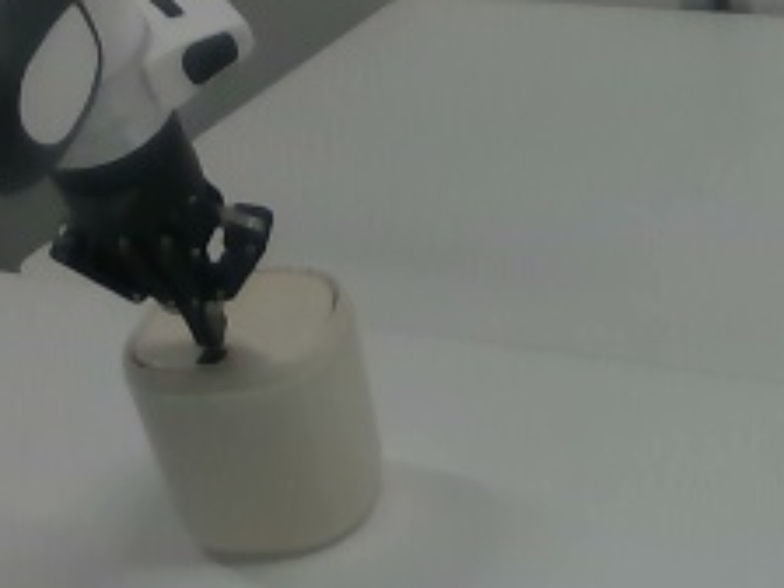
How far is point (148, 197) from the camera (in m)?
1.126
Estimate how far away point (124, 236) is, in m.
1.171
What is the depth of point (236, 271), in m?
1.197
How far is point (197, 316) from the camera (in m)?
1.237
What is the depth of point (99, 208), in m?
1.126
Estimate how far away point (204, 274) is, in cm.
121.9
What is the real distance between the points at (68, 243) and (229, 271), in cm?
9.1
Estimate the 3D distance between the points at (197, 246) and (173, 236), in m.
0.021
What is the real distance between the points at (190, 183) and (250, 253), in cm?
5.6
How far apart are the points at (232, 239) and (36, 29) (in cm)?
23.5
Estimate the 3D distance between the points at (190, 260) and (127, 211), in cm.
6.9
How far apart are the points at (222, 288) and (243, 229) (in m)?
0.047
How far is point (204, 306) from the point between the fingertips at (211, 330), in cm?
3.1
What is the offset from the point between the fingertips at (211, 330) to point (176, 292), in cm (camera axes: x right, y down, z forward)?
-1.1, -1.9, -4.3
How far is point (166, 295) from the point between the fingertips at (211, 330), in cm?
4.9
